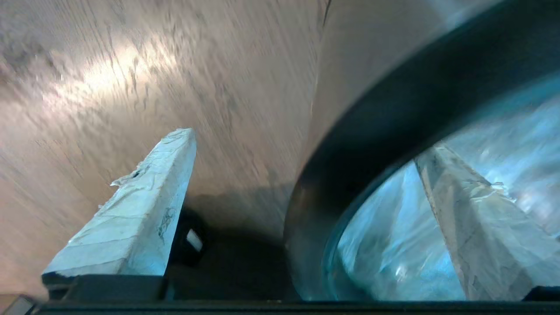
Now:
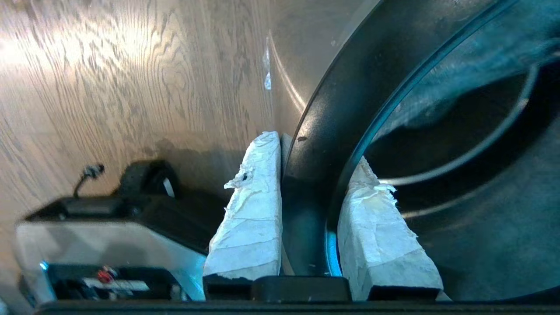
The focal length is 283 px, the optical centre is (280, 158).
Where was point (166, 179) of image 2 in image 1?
[190, 230]
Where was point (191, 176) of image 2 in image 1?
[216, 217]
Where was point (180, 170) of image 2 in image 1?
[203, 214]
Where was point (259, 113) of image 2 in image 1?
[263, 147]
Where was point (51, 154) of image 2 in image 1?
[90, 216]
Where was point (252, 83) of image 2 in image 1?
[244, 118]
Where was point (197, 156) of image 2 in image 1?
[215, 199]
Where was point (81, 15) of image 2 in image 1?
[59, 91]
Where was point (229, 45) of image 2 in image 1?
[205, 83]
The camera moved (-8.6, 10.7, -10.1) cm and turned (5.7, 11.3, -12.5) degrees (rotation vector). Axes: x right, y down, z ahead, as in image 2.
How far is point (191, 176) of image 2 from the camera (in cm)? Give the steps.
Match in image 1: (216, 217)
Lens distortion: small
Without the rotation = (216, 217) rotated by (-5.7, -11.3, 12.5) degrees = (136, 229)
Disparity in x = 136 - 191 = -55 px
Pixels from centre = 136 - 280 = -144 px
Depth = (focal length × move right - pixels from centre × move ahead) / disparity = (283 × (-8.6) - (-144) × (-10.1)) / (-55) = (-2433.8 - 1454.4) / (-55) = -3888.2 / (-55) = 70.7 cm
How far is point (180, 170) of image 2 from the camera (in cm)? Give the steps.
Match in image 1: (203, 214)
Lens distortion: small
Without the rotation = (203, 214) rotated by (-5.7, -11.3, 12.5) degrees = (121, 223)
Disparity in x = 121 - 180 = -59 px
Pixels from centre = 121 - 280 = -159 px
Depth = (focal length × move right - pixels from centre × move ahead) / disparity = (283 × (-8.6) - (-159) × (-10.1)) / (-59) = (-2433.8 - 1605.9) / (-59) = -4039.7 / (-59) = 68.5 cm
